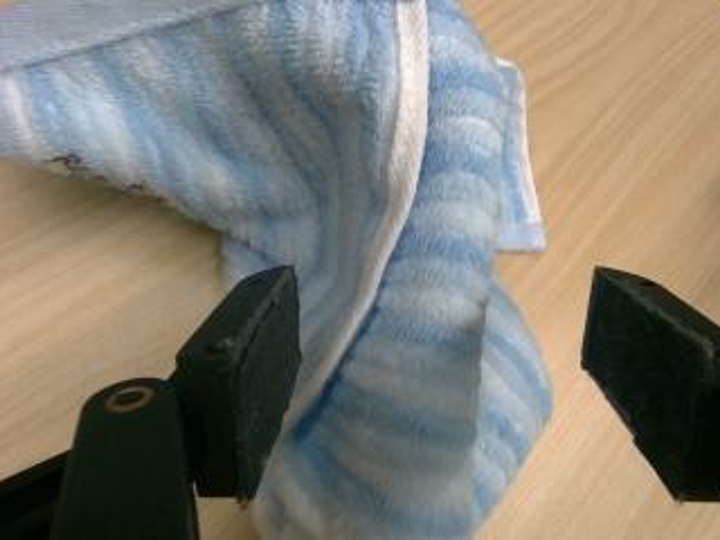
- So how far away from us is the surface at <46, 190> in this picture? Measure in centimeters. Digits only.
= 16.2
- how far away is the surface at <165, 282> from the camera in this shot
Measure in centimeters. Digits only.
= 16.2
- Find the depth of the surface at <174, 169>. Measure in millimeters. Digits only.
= 135
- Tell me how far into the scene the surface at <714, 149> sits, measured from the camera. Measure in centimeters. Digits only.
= 25.1
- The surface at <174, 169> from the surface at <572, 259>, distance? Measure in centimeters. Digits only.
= 16.0
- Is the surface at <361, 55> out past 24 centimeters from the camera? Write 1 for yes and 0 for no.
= 0
